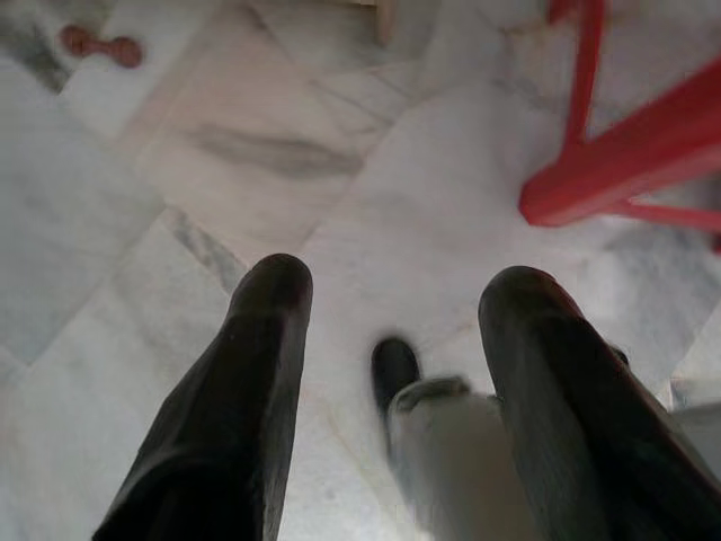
Q1. Taking depth into account, what's the distance between the spot at column 409, row 264 and the spot at column 177, row 193?
1. 3 in 2. 6 in 3. 14 in
A1. 3. 14 in

Q2. Estimate the camera's range to the marble floor at column 169, row 169.
1. 51 in 2. 26 in
A2. 2. 26 in

Q3. If I'm looking through this camera, how far away is the spot at column 177, row 193?
1. 51 in 2. 26 in 3. 199 in 4. 101 in
A3. 2. 26 in

